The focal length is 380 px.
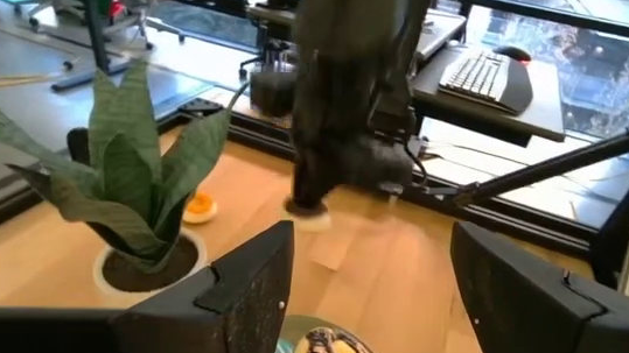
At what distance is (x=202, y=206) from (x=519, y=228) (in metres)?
0.460

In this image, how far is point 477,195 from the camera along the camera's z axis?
55.0 cm

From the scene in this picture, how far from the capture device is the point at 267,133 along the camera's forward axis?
719 mm

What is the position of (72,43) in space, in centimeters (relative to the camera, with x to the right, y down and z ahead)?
(-232.9, -128.6, 370.7)

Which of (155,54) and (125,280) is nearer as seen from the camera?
(125,280)

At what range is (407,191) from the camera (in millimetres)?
591

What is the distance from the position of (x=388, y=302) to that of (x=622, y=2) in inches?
126.38

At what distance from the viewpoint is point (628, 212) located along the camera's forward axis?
0.464 m

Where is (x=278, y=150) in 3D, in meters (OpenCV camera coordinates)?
(-0.064, -0.046, 0.677)

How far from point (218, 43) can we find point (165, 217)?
14.055 ft

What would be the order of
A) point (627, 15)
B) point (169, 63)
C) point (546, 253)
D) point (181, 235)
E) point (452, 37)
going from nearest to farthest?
point (181, 235)
point (546, 253)
point (452, 37)
point (627, 15)
point (169, 63)

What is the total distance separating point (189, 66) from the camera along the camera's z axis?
3612 mm

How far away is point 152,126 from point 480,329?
305mm

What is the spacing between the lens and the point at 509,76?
941mm

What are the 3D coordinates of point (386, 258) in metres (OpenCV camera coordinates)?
(0.095, 0.107, 0.493)

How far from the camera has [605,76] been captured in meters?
2.768

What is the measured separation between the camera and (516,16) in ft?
9.233

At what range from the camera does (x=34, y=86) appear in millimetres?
2857

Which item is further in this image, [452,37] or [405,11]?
[452,37]

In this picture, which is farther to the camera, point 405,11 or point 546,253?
point 546,253

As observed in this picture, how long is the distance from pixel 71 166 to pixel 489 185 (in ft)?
1.662

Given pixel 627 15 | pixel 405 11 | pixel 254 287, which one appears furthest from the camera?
pixel 627 15
